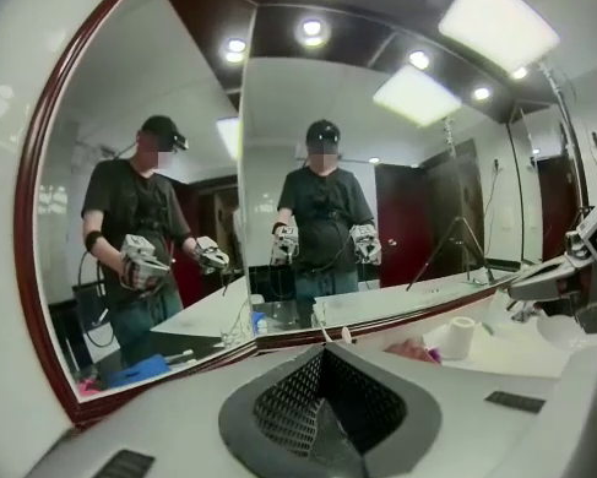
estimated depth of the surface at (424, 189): 186cm
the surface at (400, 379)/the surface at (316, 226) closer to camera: the surface at (400, 379)
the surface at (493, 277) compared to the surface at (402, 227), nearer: the surface at (493, 277)
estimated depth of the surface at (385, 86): 70cm
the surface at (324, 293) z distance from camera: 103cm
